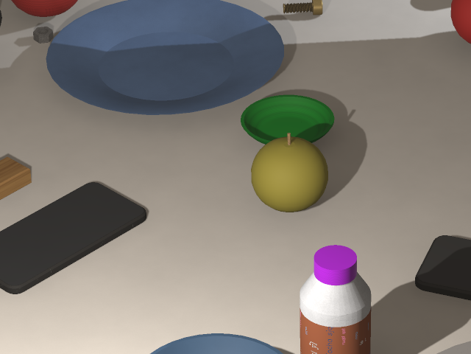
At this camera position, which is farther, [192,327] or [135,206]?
[135,206]

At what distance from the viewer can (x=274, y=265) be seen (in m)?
1.52

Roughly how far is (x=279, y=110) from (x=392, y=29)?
0.613 feet

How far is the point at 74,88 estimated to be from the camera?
5.660ft

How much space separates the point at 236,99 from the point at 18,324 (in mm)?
332

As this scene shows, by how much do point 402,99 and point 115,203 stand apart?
29.5 centimetres

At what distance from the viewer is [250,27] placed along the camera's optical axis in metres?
1.81

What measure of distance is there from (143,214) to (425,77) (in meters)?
0.33

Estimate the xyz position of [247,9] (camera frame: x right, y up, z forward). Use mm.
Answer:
(11, 157, 1831)

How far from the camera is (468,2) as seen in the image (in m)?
1.76

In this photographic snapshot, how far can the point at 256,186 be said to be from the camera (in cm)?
156.4

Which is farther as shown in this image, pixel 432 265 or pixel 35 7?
pixel 35 7

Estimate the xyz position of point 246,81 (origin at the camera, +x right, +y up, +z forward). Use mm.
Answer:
(9, 85, 1732)

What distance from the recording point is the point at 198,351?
140.1 cm

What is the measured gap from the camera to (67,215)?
1.57m

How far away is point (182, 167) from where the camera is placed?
1.64 meters

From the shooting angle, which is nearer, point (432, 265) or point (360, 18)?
point (432, 265)
